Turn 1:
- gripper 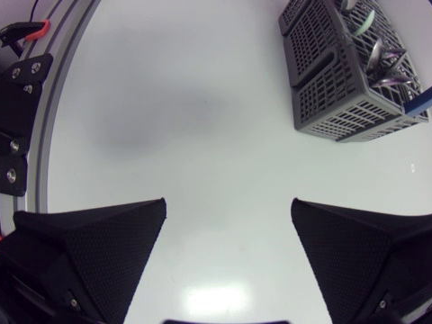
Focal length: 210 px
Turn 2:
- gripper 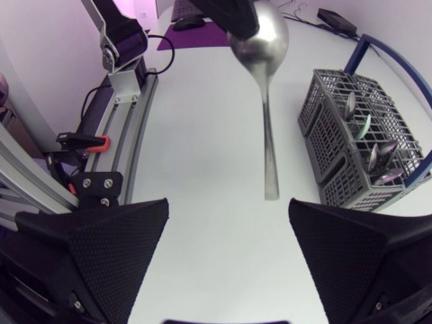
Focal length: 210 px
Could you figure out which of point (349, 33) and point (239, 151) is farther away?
point (349, 33)
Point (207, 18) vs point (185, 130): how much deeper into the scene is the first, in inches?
13.6in
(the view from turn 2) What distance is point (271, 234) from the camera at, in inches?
10.4in
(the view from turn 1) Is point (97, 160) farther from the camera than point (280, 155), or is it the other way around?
point (280, 155)
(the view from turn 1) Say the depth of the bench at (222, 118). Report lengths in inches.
8.7in
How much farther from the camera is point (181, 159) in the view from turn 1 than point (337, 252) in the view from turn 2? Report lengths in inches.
5.7in
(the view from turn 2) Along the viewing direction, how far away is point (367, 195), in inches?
7.3in
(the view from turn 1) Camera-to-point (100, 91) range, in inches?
7.9in
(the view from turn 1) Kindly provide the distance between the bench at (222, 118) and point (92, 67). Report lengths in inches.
7.1in
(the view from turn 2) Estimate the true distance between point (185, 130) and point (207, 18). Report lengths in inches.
25.6in
